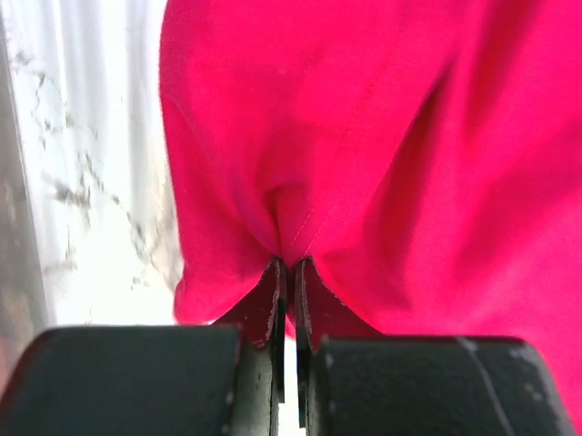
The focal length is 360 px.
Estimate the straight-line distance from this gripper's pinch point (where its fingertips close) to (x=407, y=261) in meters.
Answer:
0.049

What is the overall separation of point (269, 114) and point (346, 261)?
0.069 meters

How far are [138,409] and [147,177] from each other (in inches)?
5.10

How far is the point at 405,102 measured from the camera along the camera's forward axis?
0.437 feet

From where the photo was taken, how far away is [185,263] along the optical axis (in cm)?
15.6

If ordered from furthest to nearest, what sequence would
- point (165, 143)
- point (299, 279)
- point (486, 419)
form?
point (165, 143) → point (299, 279) → point (486, 419)

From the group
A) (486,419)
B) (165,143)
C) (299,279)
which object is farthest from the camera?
(165,143)

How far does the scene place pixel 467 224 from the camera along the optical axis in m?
0.150

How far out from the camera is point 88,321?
17.6 cm

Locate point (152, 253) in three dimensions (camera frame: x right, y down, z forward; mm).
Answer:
(-65, 16, 161)

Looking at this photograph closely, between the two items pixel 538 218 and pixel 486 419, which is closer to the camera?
pixel 486 419

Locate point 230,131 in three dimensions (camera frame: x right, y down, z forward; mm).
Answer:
(-25, -33, 133)

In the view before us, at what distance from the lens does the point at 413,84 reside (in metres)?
0.130

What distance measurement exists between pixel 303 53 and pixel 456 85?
0.188 feet

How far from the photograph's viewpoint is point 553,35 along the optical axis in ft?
0.402

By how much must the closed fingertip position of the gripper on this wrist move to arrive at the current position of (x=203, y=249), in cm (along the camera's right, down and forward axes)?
(-3.7, -0.6, 0.1)

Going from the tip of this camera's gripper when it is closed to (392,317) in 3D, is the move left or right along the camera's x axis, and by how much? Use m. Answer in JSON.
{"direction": "right", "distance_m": 0.046}

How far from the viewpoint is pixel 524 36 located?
0.122 metres

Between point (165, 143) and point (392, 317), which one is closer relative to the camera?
point (165, 143)

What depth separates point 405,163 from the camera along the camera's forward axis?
142mm

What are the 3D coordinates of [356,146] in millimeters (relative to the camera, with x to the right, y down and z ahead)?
(24, -28, 139)

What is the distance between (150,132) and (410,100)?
0.100 m

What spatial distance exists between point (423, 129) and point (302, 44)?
2.17 inches

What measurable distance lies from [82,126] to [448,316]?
17.3cm

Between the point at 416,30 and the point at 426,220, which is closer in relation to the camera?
the point at 416,30

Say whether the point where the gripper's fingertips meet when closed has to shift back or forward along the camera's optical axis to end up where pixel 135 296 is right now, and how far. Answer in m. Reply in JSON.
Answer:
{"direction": "forward", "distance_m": 0.022}

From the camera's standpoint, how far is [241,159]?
5.34 inches
